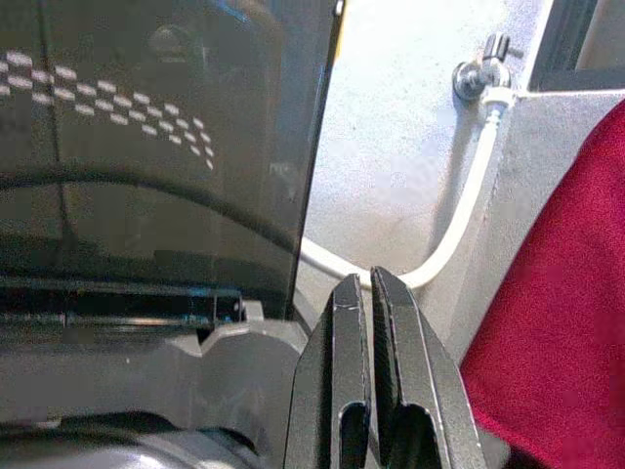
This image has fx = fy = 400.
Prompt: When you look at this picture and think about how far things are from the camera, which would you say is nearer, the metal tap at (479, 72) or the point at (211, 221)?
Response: Should be the point at (211, 221).

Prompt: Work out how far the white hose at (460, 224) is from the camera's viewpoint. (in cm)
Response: Roughly 58.6 cm from the viewpoint.

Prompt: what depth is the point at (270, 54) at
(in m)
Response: The camera is 0.276 m from the point at (270, 54).

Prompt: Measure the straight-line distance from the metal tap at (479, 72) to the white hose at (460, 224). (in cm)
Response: Close to 24.1 cm.

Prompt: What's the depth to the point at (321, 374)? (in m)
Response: The camera is 0.079 m from the point at (321, 374).

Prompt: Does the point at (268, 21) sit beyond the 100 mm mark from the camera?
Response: Yes.

